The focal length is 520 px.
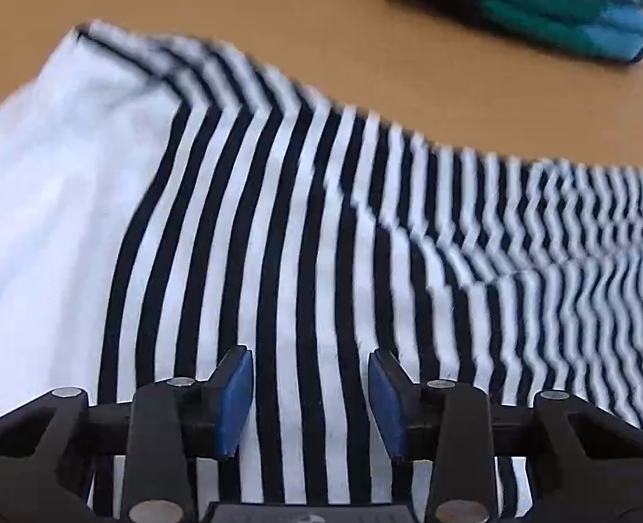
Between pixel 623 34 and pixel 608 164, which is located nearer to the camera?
pixel 608 164

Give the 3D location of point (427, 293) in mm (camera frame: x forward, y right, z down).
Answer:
(205, 42, 13)

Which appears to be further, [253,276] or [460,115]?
[460,115]

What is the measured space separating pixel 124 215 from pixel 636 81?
0.44 m

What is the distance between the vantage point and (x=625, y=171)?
0.932 feet

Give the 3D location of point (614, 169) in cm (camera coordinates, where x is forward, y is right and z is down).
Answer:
(28.1, 17.9, -5.4)

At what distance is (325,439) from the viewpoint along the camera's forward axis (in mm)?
169

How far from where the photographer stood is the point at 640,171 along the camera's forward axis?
11.34 inches

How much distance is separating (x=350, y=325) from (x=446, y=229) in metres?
0.07

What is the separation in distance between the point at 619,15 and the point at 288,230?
1.224 feet

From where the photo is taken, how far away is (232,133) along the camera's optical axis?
222mm

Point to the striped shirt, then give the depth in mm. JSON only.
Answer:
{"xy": [306, 239], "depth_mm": 207}

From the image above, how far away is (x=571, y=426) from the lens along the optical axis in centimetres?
8.3

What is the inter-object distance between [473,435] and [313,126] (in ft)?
0.58

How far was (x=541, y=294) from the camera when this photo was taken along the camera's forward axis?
0.22m

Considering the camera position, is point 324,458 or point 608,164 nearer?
point 324,458

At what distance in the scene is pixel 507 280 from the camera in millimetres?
221

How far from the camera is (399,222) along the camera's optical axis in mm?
224
